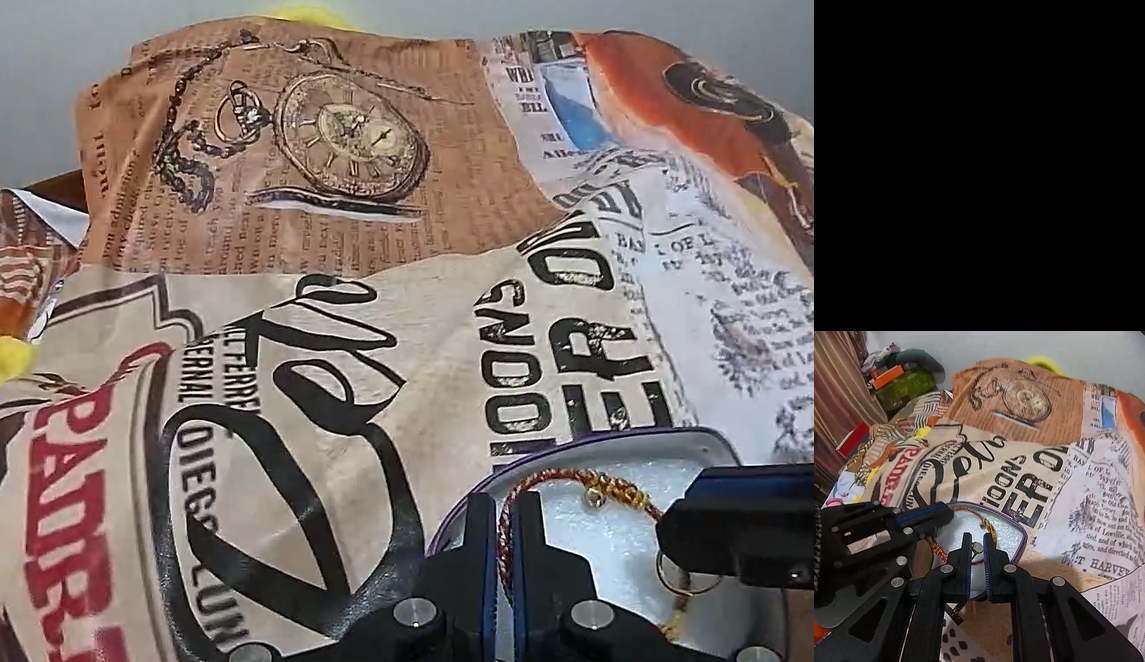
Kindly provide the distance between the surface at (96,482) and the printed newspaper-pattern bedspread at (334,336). roughly 122 millimeters
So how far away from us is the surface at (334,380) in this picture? It's 202 millimeters away.
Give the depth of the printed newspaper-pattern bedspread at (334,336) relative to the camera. The camera is 236 millimeters from the printed newspaper-pattern bedspread at (334,336).
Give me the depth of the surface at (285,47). Estimated at 406 millimeters.
